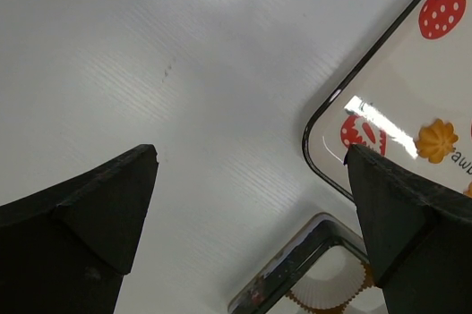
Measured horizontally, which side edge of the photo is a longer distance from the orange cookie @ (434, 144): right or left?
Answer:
Left
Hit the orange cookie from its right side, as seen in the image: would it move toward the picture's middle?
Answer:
Yes
